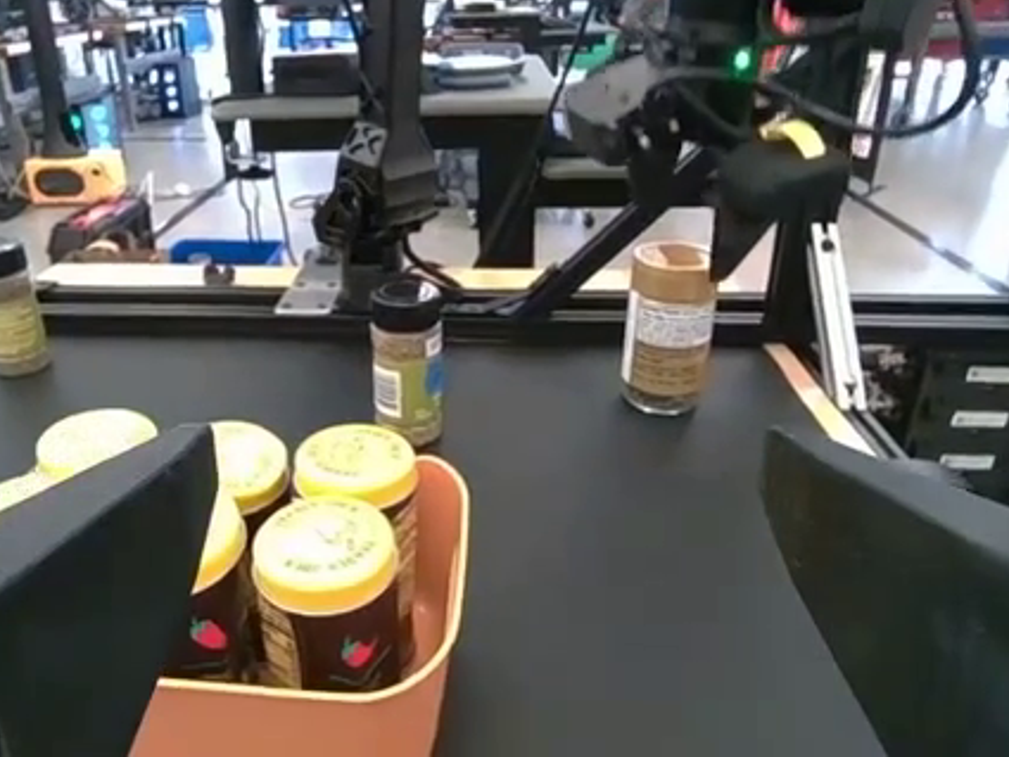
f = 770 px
Distance (the lid at (324, 551), the tan-lidded spice jar at (212, 658)) = 6cm
breadth of the lid at (324, 551) = 5cm
